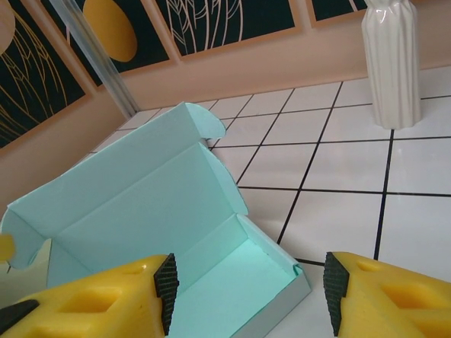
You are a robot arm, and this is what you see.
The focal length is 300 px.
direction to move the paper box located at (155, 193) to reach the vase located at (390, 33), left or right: right
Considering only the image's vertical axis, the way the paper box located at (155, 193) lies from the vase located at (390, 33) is down.
